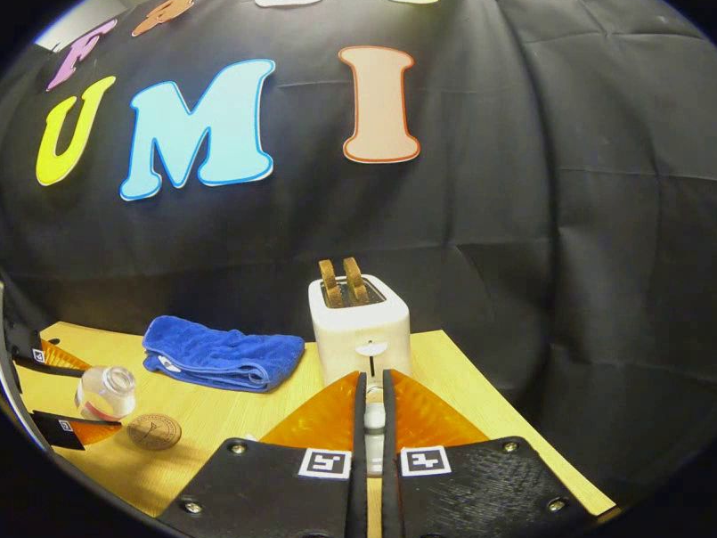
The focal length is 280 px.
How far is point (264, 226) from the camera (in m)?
0.516
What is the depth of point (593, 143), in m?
0.371
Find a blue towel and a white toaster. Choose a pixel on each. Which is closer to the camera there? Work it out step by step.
Blue towel: at (232, 360), depth ≈ 43.9 cm
White toaster: at (359, 330), depth ≈ 33.3 cm
Compare the depths: 33.3 < 43.9
Closer to the camera: white toaster
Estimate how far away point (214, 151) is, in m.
0.453
